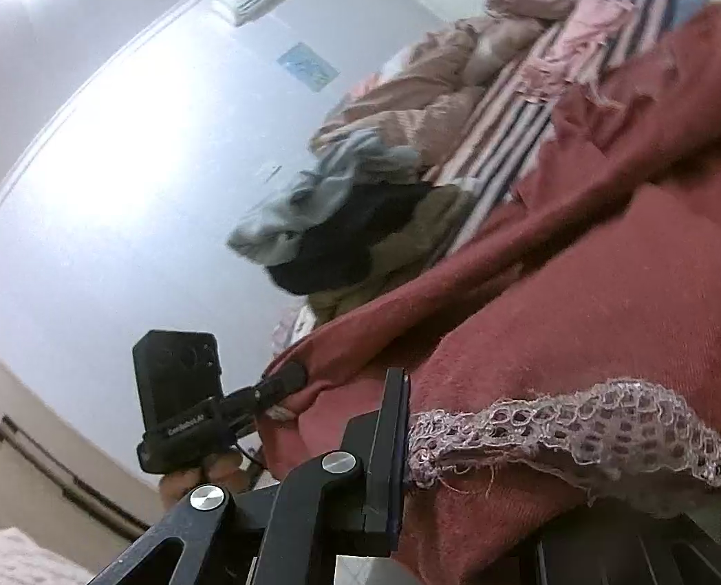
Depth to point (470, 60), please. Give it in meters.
1.116
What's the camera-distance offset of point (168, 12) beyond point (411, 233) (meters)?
1.943
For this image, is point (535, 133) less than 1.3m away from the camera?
yep
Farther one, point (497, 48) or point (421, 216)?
point (497, 48)
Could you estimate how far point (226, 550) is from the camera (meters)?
0.063
